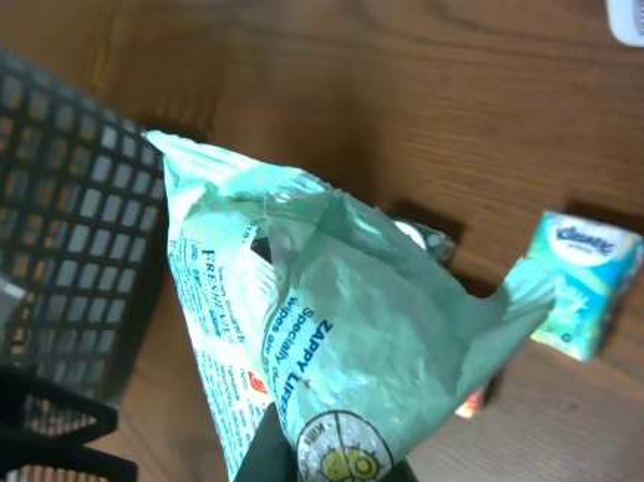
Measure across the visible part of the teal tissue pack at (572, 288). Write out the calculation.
Real span ≈ 7.4 cm
Endpoints: (550, 345), (599, 222)
Span in pixels = √((599 − 550)² + (345 − 222)²) = 132 px
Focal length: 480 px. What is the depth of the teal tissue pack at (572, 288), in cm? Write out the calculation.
Distance = focal length × real span ÷ span in pixels = 480 × 7.4 ÷ 132 = 26.9 cm
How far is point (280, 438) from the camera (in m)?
0.075
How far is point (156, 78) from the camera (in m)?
0.668
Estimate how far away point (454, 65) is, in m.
0.372
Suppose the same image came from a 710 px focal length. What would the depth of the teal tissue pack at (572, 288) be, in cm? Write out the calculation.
Distance = focal length × real span ÷ span in pixels = 710 × 7.4 ÷ 132 = 39.8 cm
